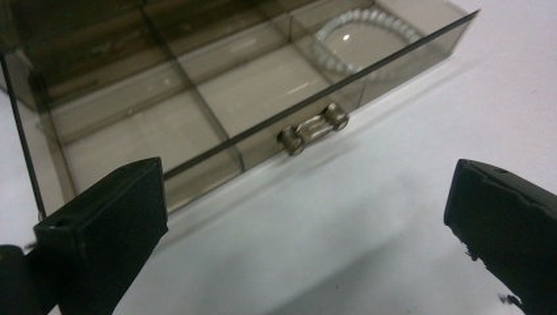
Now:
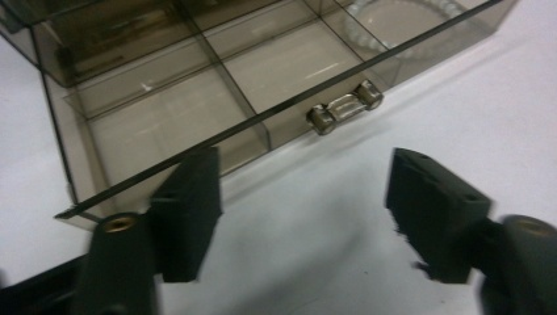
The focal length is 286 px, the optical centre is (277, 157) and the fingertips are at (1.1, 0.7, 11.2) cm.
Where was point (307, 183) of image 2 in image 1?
[281, 202]
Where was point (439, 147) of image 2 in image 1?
[403, 163]
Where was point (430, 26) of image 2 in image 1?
[393, 50]
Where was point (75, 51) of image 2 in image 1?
[48, 77]
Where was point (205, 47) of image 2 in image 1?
[179, 72]
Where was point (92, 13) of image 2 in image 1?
[66, 39]
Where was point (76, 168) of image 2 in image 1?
[47, 194]
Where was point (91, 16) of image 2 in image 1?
[65, 41]
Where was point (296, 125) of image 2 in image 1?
[267, 146]
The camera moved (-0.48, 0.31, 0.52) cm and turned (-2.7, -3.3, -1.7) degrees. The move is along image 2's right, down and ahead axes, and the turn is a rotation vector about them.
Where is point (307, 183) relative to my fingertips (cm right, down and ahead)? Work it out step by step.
Match in image 1: (281, 202)
Lens distortion: small
Without the rotation = (281, 202) rotated by (2.7, 3.3, 1.7) degrees = (296, 189)
Disparity in x = 296 - 307 = -11 px
Pixels from centre = 296 - 277 = 19 px
Depth = (focal length * move right - pixels from centre * move ahead) / disparity = (286 * (-0.48) - 19 * 0.52) / (-11) = (-137.28 - 9.88) / (-11) = -147.16 / (-11) = 13.4 cm
Right of the camera = (x - centre x) * depth / focal length = (307 - 277) * 13.4 / 286 = 1.4 cm
Down from the camera = (y - centre y) * depth / focal length = (183 - 157) * 13.4 / 286 = 1.2 cm
From the fingertips = (right, down, depth) - fingertips = (1.4, 1.2, 13.4) - (1.1, 0.7, 11.2) = (0.3, 0.5, 2.2) cm
Is that point where the fingertips would close? no
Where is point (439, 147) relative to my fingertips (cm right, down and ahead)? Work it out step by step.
Match in image 1: (403, 163)
Lens distortion: small
Without the rotation = (403, 163) rotated by (2.7, 3.3, 1.7) degrees = (423, 154)
Disparity in x = 423 - 439 = -16 px
Pixels from centre = 423 - 277 = 146 px
Depth = (focal length * move right - pixels from centre * move ahead) / disparity = (286 * (-0.48) - 146 * 0.52) / (-16) = (-137.28 - 75.92) / (-16) = -213.2 / (-16) = 13.3 cm
Right of the camera = (x - centre x) * depth / focal length = (439 - 277) * 13.3 / 286 = 7.5 cm
Down from the camera = (y - centre y) * depth / focal length = (147 - 157) * 13.3 / 286 = -0.5 cm
From the fingertips = (right, down, depth) - fingertips = (7.5, -0.5, 13.3) - (1.1, 0.7, 11.2) = (6.4, -1.2, 2.1) cm
Is that point where the fingertips would close? no
